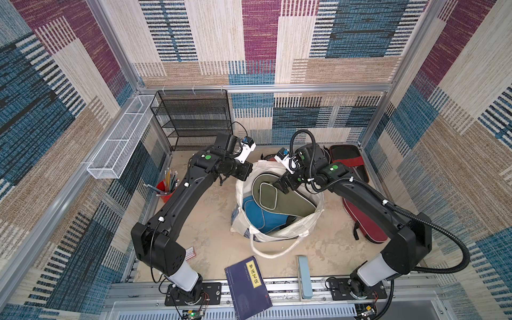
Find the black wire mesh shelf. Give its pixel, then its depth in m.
(180, 110), 1.075 m
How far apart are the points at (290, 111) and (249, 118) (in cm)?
22.8
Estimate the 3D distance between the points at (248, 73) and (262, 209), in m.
0.621
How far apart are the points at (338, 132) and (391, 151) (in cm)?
30.0
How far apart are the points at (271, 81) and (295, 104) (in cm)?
19.0
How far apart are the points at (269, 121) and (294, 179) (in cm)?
52.6
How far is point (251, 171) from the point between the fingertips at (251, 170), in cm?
1.2
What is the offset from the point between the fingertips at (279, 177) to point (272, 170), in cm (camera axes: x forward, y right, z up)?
3.9, -2.6, 2.6
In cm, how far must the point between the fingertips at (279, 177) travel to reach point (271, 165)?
5.9
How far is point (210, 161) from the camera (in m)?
0.542
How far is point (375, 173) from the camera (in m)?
1.151
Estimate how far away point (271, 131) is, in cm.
119.5
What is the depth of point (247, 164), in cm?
68.5
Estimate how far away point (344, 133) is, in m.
1.211
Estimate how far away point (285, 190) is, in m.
0.717
